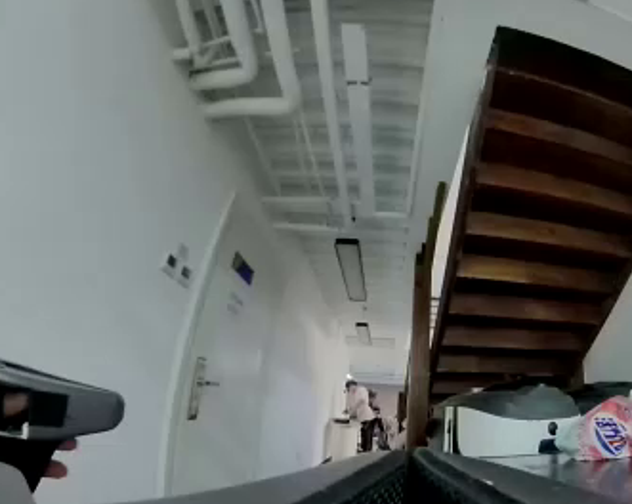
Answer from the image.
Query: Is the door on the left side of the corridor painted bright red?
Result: No, the door on the left is white.
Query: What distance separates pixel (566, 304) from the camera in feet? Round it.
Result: 5 feet.
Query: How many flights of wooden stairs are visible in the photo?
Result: One flight
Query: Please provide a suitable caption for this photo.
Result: A low-angle view looks along a white corridor with exposed pipes overhead and a person in the distance.
